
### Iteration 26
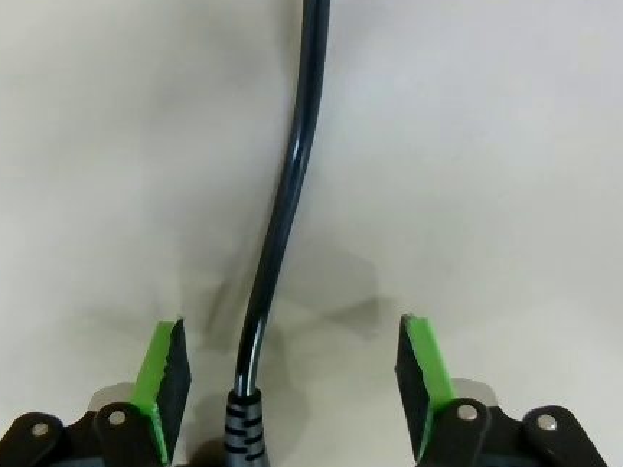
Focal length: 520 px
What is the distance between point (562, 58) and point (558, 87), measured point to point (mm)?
about 9 mm
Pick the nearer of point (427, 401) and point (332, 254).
point (427, 401)
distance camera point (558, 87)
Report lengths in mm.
about 150 mm

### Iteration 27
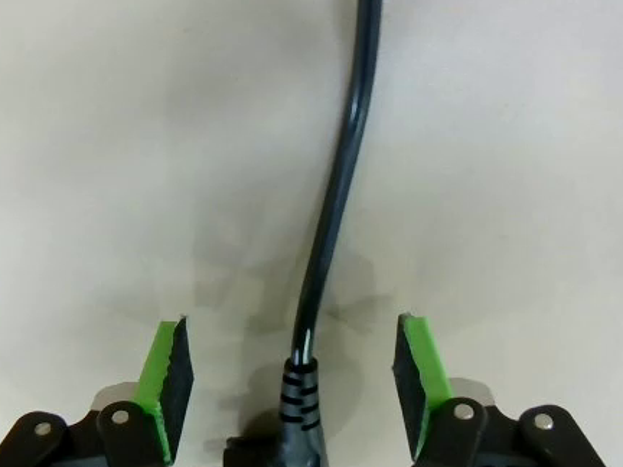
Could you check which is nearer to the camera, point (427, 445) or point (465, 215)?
point (427, 445)
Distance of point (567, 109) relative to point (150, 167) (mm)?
about 131 mm

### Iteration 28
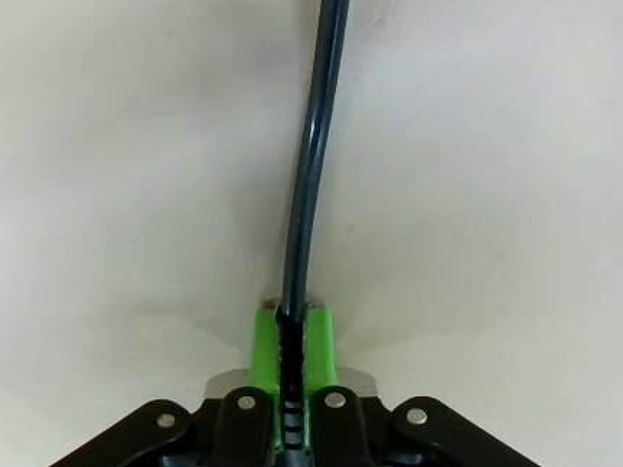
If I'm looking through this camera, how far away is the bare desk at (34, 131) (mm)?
about 138 mm
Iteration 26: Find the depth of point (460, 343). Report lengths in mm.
about 176 mm
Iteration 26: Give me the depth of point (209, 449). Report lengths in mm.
about 182 mm
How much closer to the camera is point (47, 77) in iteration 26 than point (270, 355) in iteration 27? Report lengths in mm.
41 mm
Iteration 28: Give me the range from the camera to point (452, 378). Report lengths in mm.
about 171 mm
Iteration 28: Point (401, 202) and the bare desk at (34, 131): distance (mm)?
about 109 mm
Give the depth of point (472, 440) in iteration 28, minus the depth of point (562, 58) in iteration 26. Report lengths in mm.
-55 mm
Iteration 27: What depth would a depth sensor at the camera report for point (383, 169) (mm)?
about 155 mm
